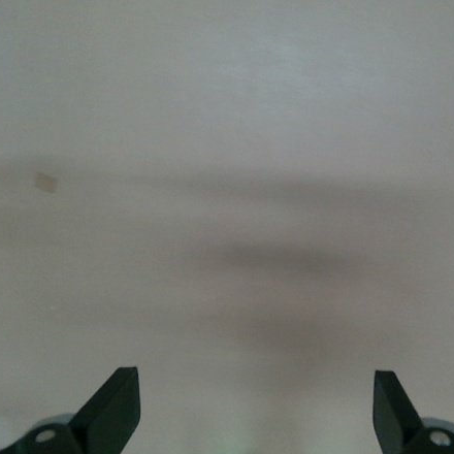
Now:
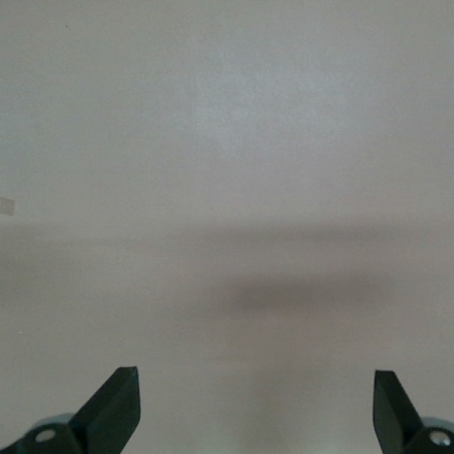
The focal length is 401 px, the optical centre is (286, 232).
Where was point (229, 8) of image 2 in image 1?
[299, 0]
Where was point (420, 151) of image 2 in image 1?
out of view
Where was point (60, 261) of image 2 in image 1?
[98, 243]
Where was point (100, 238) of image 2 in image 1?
[140, 225]
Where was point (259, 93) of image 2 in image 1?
[319, 94]
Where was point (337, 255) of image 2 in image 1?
[377, 265]
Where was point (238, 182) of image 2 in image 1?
[287, 183]
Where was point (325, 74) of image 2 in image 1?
[390, 81]
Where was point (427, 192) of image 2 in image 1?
out of view
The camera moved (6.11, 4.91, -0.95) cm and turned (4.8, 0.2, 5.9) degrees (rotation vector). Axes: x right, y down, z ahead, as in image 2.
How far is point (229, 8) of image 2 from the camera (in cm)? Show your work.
In image 1: (299, 0)
Lens distortion: small
Corrected for the turn = (299, 0) rotated by (-4.8, -0.2, -5.9) degrees = (276, 43)
Shift in x = 276 − 229 = 47 px
Pixels from centre = 276 − 286 = -10 px
Depth = (focal length × move right − pixels from centre × move ahead) / shift = (401 × 6.11 − (-10) × (-0.95)) / 47 = (2450.11 − 9.5) / 47 = 2440.61 / 47 = 51.9 cm
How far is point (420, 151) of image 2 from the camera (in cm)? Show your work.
In image 1: out of view, so can't triangulate
Estimated depth ≈ 55.8 cm
